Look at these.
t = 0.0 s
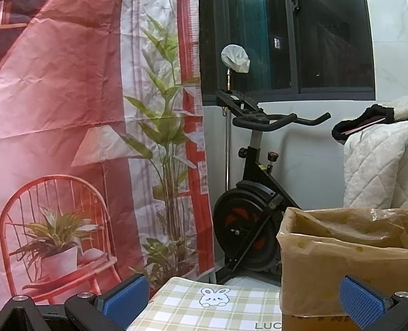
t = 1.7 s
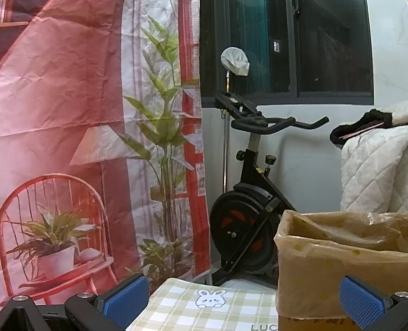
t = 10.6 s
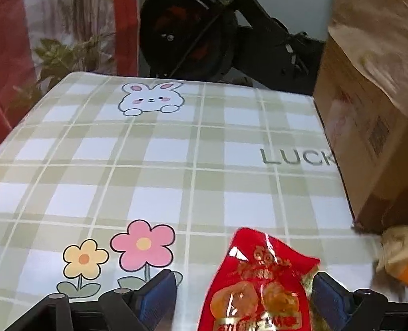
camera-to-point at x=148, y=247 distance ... 18.5 cm
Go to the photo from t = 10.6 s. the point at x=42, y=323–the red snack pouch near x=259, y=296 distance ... 11.2 cm
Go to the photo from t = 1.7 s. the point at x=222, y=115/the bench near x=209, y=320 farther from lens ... the point at x=222, y=115
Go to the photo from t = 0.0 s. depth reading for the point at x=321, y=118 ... 135.1 cm
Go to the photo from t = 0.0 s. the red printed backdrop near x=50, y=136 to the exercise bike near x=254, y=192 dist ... 97.0 cm
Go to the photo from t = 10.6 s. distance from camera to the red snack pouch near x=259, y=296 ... 14.7 cm
